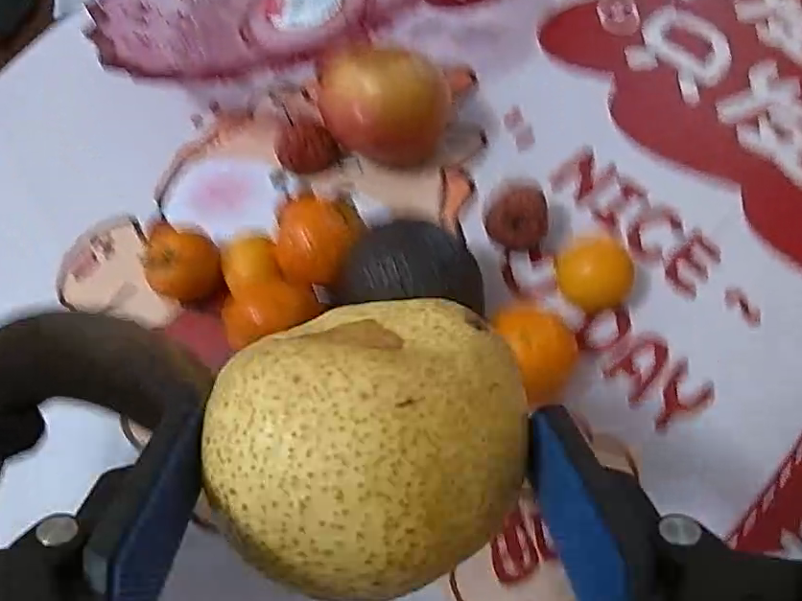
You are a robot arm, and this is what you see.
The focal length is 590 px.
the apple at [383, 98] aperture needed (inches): 2.6
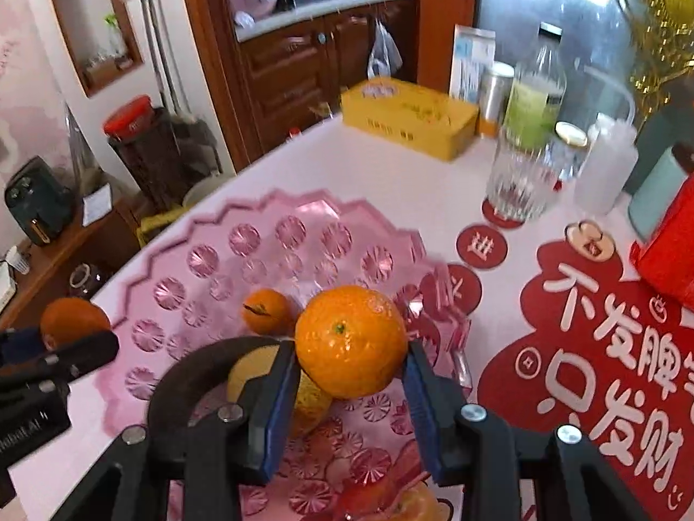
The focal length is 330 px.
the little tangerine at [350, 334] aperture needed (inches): 1.4
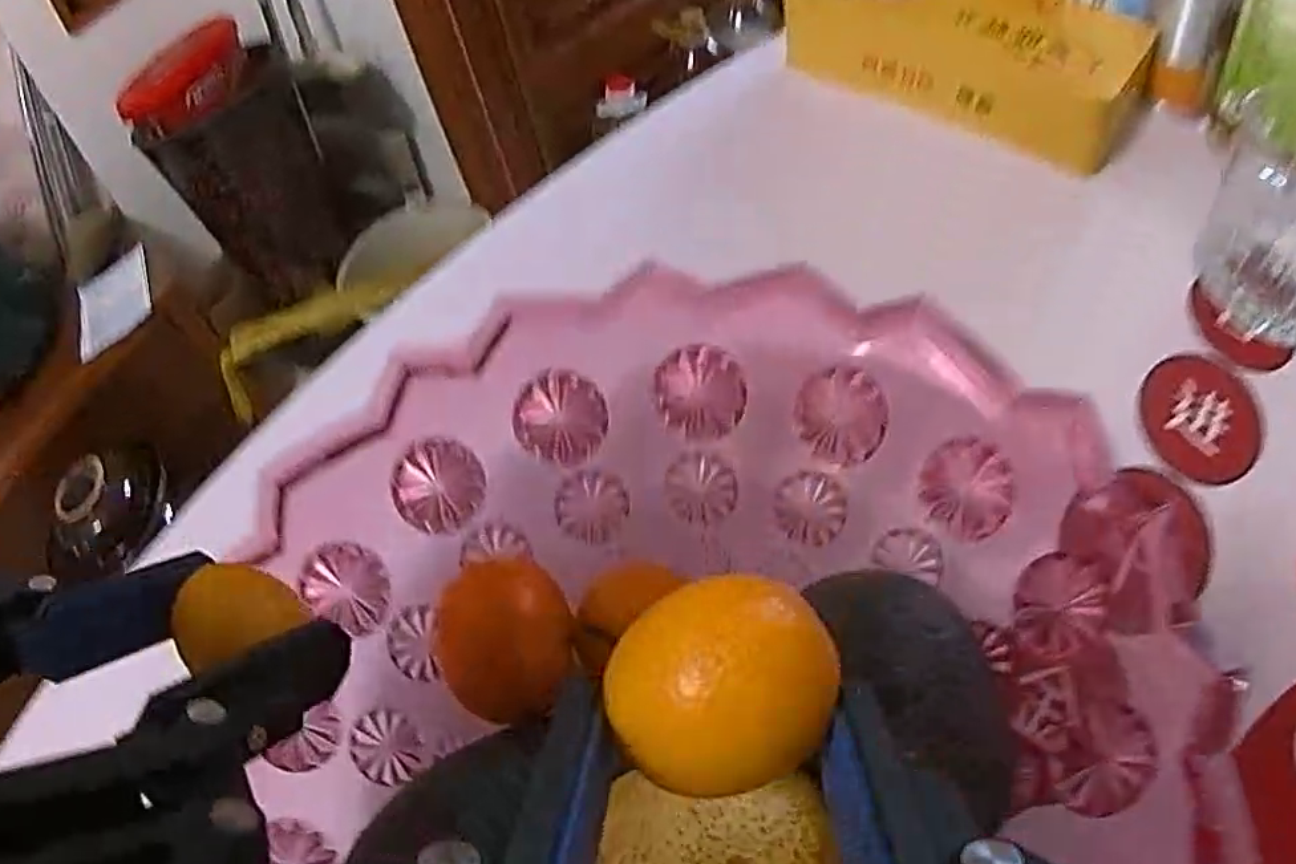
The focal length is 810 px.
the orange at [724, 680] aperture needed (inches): 1.3
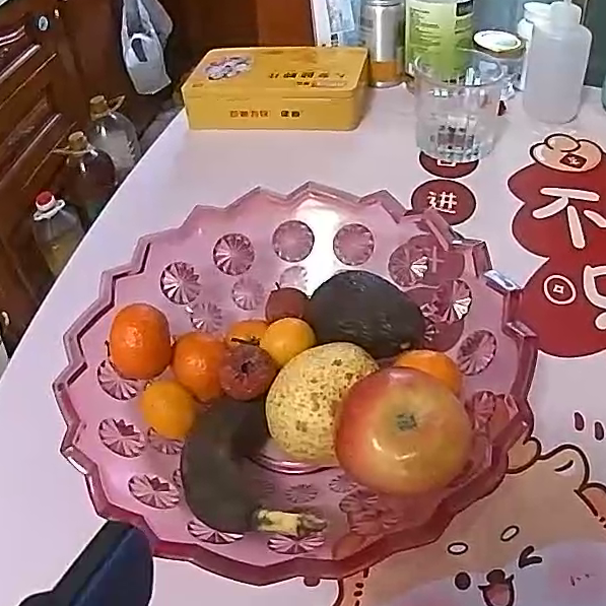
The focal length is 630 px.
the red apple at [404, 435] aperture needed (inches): 2.6
